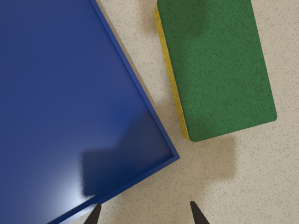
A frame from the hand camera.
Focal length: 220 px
is the camera less than 31 cm away from the sponge seen at 214,66
Answer yes or no.
Yes.
Check whether the distance from the camera to pixel 155,223 is below 40 cm. Answer yes or no.
Yes.
please estimate depth for pixel 251,136
No need to be exact. Tell me briefly.
I'd estimate 19 cm.
Find the distance between pixel 153,216 and the camera. No need to be exact. Tell me briefly.
18 cm from the camera.
